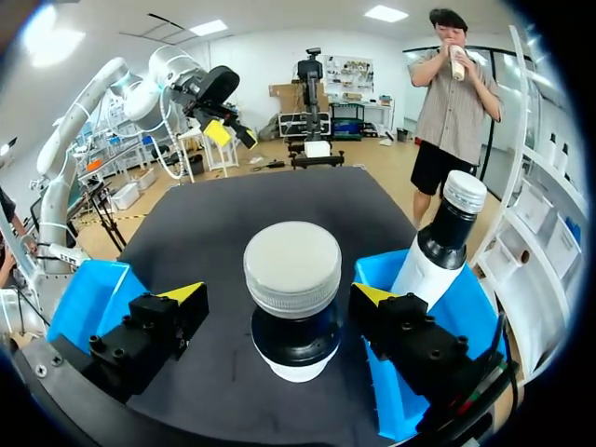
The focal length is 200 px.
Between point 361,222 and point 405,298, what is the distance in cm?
34.1

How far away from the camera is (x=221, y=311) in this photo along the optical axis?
254 mm

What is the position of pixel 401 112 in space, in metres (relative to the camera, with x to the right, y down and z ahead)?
(2.805, -2.597, 3.716)

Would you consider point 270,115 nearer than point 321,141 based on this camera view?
No

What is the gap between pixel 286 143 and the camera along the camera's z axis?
347.1 centimetres

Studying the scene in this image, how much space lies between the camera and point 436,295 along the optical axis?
0.149 metres

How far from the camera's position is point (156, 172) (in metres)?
3.063

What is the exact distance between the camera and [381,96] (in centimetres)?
352.5

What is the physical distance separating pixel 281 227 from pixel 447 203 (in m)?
0.135

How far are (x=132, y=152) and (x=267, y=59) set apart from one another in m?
3.652

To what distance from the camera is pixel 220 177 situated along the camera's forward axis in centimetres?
252.9

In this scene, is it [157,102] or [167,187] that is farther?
[167,187]

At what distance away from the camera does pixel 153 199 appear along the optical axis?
7.220 feet

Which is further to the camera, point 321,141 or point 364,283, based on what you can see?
point 321,141

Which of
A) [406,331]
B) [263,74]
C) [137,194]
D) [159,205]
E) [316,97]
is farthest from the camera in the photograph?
[263,74]

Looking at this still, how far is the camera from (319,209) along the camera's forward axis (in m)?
0.443

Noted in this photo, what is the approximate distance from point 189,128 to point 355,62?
3.910m

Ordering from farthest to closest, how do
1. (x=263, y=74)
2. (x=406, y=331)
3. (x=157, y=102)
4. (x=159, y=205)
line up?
(x=263, y=74) → (x=159, y=205) → (x=157, y=102) → (x=406, y=331)

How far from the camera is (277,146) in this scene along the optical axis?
11.163ft

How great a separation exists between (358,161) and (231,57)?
10.818ft

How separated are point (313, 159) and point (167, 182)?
216.4 centimetres

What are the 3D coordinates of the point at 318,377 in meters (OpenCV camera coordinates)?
(0.036, 0.185, 0.171)

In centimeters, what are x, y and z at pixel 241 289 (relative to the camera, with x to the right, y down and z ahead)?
(-7.1, 11.0, 28.7)
